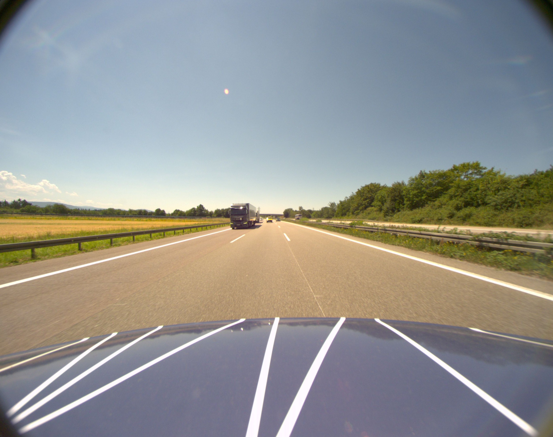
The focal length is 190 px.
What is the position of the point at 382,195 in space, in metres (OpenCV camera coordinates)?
(30.25, -7.37, 56.03)

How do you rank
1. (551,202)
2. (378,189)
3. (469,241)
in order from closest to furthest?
(469,241) → (551,202) → (378,189)

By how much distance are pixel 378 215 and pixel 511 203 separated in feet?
94.7

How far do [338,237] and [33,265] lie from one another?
16.2 meters

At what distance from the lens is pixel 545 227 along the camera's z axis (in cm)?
2020

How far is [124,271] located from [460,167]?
54261mm

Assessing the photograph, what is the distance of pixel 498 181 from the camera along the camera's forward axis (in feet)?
88.9

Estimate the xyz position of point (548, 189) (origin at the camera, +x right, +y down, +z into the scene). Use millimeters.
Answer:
(30867, -3521, 22131)

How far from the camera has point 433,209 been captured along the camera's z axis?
36.9 m

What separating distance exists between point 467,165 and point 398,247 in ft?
147

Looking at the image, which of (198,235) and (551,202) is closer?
(198,235)

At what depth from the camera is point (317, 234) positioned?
17.6 m

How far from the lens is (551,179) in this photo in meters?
25.7

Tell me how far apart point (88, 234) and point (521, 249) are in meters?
29.8

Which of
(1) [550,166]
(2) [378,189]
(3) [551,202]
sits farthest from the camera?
(2) [378,189]

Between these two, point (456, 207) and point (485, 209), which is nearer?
point (485, 209)

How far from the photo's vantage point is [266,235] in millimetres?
18271

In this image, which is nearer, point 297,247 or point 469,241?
point 469,241

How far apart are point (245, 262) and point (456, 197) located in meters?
41.3

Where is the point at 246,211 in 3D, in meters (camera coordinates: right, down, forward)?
(-4.60, -1.29, 28.53)

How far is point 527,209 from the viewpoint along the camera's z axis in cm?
2237

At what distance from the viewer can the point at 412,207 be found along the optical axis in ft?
146

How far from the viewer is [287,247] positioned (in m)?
10.6
